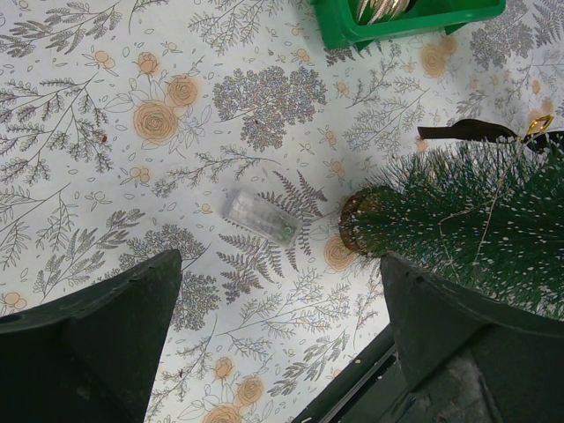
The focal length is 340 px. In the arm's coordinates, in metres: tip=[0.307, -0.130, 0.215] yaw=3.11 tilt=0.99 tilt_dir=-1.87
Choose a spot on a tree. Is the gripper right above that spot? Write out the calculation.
Tree: pixel (471, 211)
Where the gripper would land: (203, 246)
Offset right in the image ≈ 0.124 m
Offset up in the image ≈ 0.026 m
Image right, in the arm's axes = (cos(yaw), sin(yaw)) = (cos(3.11), sin(3.11)) = (-1.000, 0.032)
Image up, in the arm's axes = (-sin(yaw), cos(yaw)) = (-0.032, -1.000)
Move = offset right × image right + offset up × image up = 0.124 × (-1.000, 0.032) + 0.026 × (-0.032, -1.000) = (-0.125, -0.022) m
New position = tip + move = (0.307, -0.130) + (-0.125, -0.022) = (0.182, -0.152) m
Length of the move = √((-0.125)² + (-0.022)²) = 0.127 m
Lined up (within 0.02 m)? 0.127 ≥ 0.02, so no
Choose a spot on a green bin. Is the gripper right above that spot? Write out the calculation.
Green bin: pixel (419, 18)
Where the gripper would land: (203, 246)
Offset right in the image ≈ 0.218 m
Offset up in the image ≈ 0.253 m
Image right, in the arm's axes = (cos(yaw), sin(yaw)) = (cos(3.11), sin(3.11)) = (-1.000, 0.032)
Image up, in the arm's axes = (-sin(yaw), cos(yaw)) = (-0.032, -1.000)
Move = offset right × image right + offset up × image up = 0.218 × (-1.000, 0.032) + 0.253 × (-0.032, -1.000) = (-0.226, -0.246) m
New position = tip + move = (0.307, -0.130) + (-0.226, -0.246) = (0.081, -0.376) m
Length of the move = √((-0.226)² + (-0.246)²) = 0.334 m
Lined up (within 0.02 m)? 0.334 ≥ 0.02, so no
